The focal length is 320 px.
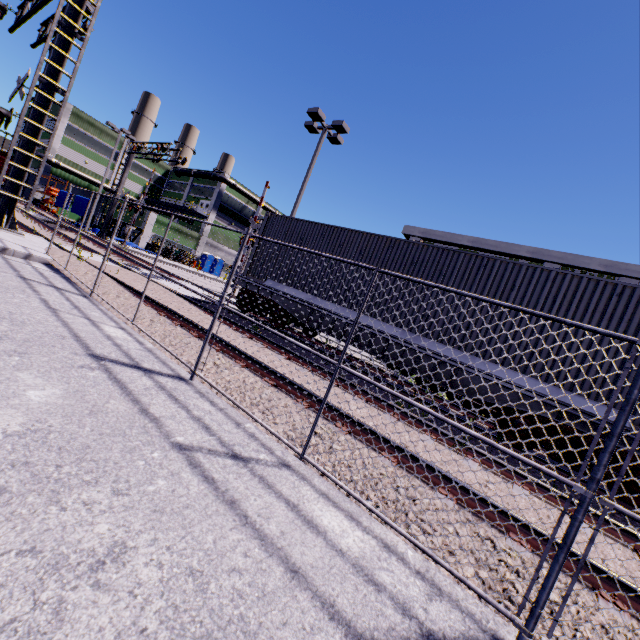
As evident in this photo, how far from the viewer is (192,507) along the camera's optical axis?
2.25 meters

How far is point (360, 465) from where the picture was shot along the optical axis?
361 cm

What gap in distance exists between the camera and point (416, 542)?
256cm

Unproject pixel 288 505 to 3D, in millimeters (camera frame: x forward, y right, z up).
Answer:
(2668, -263, -1547)

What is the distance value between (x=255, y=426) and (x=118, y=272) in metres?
9.45

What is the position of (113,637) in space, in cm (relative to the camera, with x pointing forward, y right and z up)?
(137, -88, -136)

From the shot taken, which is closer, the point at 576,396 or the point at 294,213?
the point at 576,396

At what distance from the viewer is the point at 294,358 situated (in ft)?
25.0

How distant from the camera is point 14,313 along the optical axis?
4422 millimetres

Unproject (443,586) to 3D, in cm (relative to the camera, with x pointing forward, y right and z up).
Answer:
(244, 94, -203)

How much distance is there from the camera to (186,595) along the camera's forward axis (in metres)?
1.65

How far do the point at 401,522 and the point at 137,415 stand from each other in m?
2.69

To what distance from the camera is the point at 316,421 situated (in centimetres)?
325

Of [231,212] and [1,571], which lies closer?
[1,571]

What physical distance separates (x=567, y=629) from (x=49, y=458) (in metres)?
3.89

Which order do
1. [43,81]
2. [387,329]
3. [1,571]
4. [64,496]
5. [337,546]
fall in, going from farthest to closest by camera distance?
1. [43,81]
2. [387,329]
3. [337,546]
4. [64,496]
5. [1,571]

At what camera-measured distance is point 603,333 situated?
217cm

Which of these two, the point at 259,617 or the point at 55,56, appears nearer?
the point at 259,617

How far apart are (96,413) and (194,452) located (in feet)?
3.13

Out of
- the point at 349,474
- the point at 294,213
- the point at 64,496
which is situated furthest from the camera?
the point at 294,213

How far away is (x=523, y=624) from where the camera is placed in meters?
2.14

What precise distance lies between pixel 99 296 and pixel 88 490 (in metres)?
5.65

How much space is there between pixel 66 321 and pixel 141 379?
2074 mm
